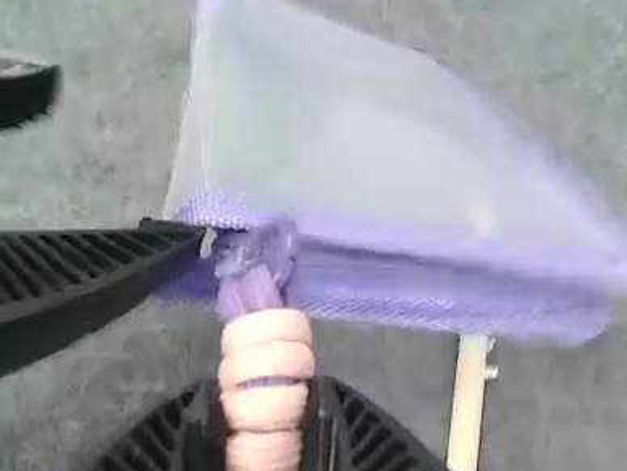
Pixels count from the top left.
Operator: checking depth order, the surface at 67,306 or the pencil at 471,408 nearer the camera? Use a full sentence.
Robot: Out of the surface at 67,306 and the pencil at 471,408, closest to the camera is the surface at 67,306.
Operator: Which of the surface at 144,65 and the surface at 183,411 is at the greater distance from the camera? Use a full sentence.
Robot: Seen from the camera, of the surface at 144,65 and the surface at 183,411 the further one is the surface at 144,65.
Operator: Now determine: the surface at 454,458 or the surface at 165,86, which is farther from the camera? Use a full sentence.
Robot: Looking at the surface at 454,458 and the surface at 165,86, the one further back is the surface at 165,86.
